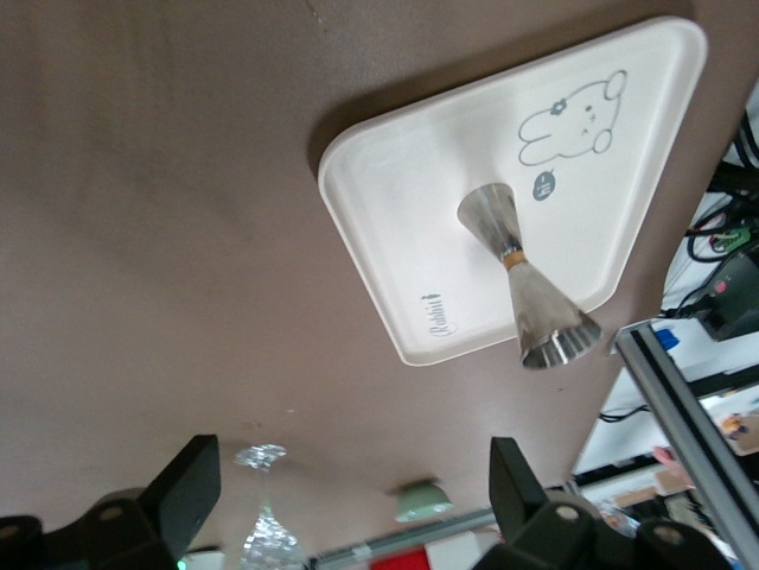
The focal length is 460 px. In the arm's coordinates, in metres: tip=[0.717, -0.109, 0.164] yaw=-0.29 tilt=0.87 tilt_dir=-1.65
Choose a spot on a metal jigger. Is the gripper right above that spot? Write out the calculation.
Metal jigger: pixel (557, 333)
Going straight down, the gripper lands at: (291, 174)
Gap right in the image ≈ 0.122 m
Gap up in the image ≈ -0.046 m
Image right, in the arm's axes = (cos(yaw), sin(yaw)) = (cos(-0.29), sin(-0.29)) = (0.958, -0.286)
Image up, in the arm's axes = (-sin(yaw), cos(yaw)) = (0.286, 0.958)
Move = gap right · image right + gap up · image up = 0.122 · (0.958, -0.286) + (-0.046) · (0.286, 0.958) = (0.104, -0.079) m
New position = tip + move = (0.717, -0.109) + (0.104, -0.079) = (0.821, -0.188) m
Distance to move = √(0.104² + (-0.079)²) = 0.131 m
Lined up (within 0.02 m)? 0.131 ≥ 0.02, so no
